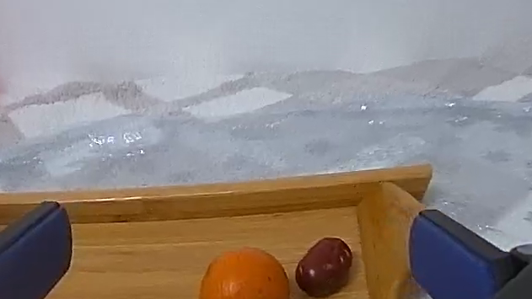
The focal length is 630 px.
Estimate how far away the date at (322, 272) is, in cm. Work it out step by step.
True size ≈ 3.0 cm
Endpoints: (306, 294), (346, 242)
Size in pixels = √((346 - 306)² + (294 - 242)²) = 66 px
Depth = focal length × true size / size in pixels = 630 × 3.0 / 66 = 28.6 cm
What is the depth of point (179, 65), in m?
0.649
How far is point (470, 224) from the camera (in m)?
0.321
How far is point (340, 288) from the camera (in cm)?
27.6
